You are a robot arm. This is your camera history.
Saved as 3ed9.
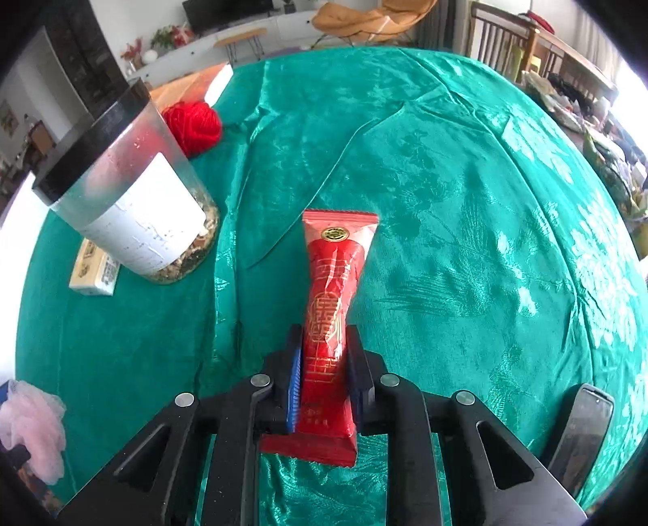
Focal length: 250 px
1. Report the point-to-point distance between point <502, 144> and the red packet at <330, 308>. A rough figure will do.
My estimate is 24 cm.
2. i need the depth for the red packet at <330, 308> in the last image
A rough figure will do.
That's 11 cm.
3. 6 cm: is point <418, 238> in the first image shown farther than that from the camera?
Yes
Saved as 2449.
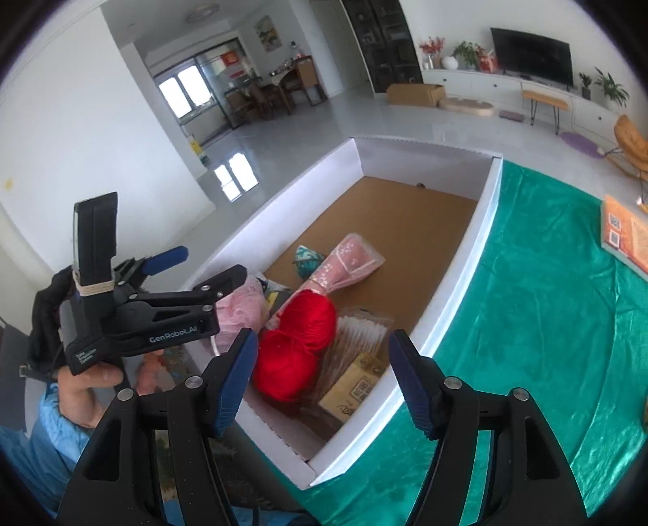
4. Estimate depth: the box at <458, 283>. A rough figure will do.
Its depth is about 18 cm.
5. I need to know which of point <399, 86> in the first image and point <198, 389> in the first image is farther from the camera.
Point <399, 86> in the first image, it's more distant.
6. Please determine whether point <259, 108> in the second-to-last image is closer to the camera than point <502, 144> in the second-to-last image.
No
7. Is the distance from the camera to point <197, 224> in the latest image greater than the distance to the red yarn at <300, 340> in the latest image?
Yes
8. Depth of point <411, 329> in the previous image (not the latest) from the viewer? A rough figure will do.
I'd estimate 12 cm.
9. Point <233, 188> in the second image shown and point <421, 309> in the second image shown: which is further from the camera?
Looks like point <233, 188> in the second image shown.
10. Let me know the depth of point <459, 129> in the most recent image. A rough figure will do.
Roughly 165 cm.
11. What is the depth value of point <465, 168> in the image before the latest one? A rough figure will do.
Roughly 17 cm.
